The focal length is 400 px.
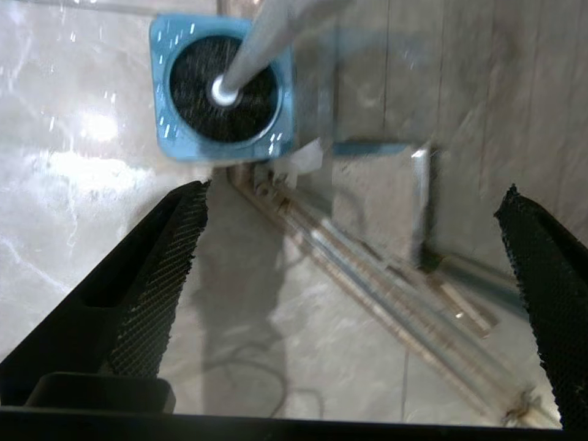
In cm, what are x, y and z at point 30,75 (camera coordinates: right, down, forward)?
(-25.7, -14.2, 39.8)

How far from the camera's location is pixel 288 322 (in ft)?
1.74

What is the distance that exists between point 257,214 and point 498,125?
0.36 meters

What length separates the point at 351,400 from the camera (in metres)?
0.58

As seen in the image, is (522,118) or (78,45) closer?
(78,45)

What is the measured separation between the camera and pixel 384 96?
0.49 m

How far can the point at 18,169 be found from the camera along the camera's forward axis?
41.1 cm

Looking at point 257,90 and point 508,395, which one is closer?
point 257,90

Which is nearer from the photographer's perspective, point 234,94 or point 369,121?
point 234,94

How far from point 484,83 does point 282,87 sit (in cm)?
36.3

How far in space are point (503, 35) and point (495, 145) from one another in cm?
14.8

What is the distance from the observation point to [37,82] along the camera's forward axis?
0.40m

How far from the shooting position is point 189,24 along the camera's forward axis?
0.903 feet

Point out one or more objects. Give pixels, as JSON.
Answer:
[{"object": "metal floor rail", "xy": [362, 263]}]

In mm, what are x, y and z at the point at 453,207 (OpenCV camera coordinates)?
(226, -19, 549)

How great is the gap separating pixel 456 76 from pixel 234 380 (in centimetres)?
49.8

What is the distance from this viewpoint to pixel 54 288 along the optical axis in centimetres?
44.3

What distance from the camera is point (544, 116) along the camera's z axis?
56.6 cm
